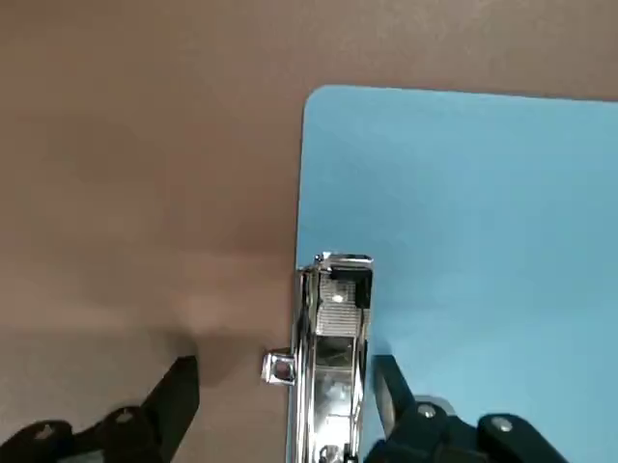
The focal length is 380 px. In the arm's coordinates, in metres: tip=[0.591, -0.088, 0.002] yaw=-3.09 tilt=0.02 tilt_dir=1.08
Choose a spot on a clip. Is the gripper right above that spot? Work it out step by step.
Clip: at (333, 363)
Spot straight below the gripper: (289, 363)
Gap right in the image ≈ 0.018 m
Gap up in the image ≈ 0.005 m
Image right, in the arm's axes = (cos(yaw), sin(yaw)) = (cos(-3.09), sin(-3.09)) = (-0.999, -0.052)
Image up, in the arm's axes = (-sin(yaw), cos(yaw)) = (0.052, -0.999)
Move = gap right * image right + gap up * image up = 0.018 * (-0.999, -0.052) + 0.005 * (0.052, -0.999) = (-0.018, -0.006) m
New position = tip + move = (0.591, -0.088) + (-0.018, -0.006) = (0.573, -0.094) m
Length of the move = sqrt((-0.018)^2 + (-0.006)^2) = 0.019 m
Lined up (within 0.02 m)? 0.019 < 0.02, so yes
